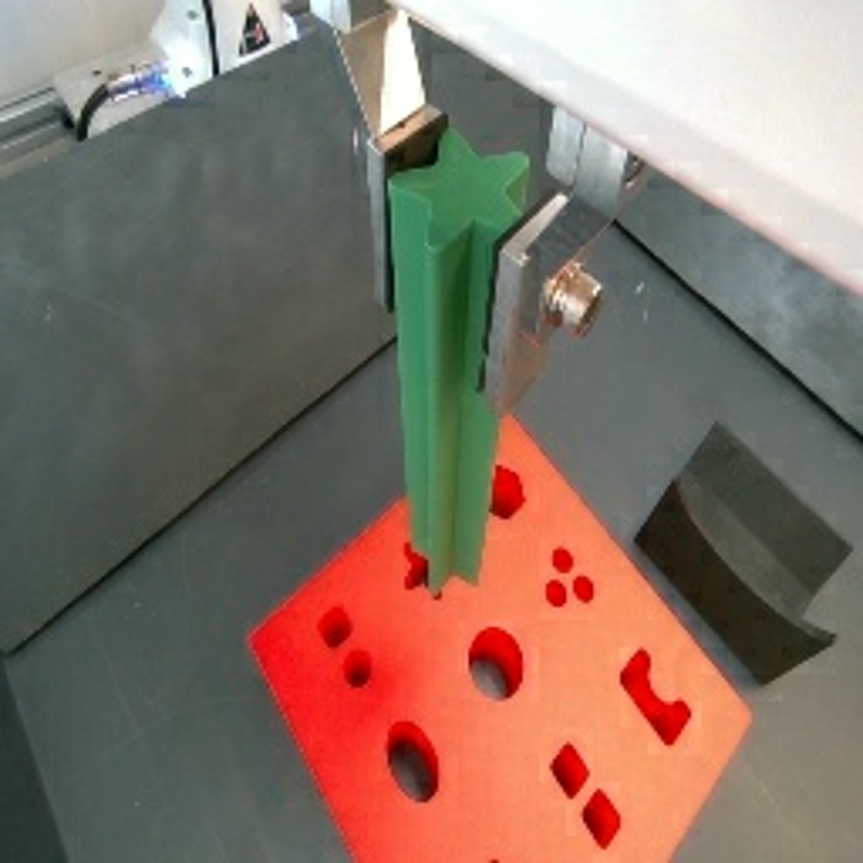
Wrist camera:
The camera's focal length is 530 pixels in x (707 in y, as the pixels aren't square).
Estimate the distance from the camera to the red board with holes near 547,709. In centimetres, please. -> Roughly 32.7 cm.
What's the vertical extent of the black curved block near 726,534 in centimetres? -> I'd say 6.4 cm.
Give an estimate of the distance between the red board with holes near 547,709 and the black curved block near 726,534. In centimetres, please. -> Just about 21.9 cm.
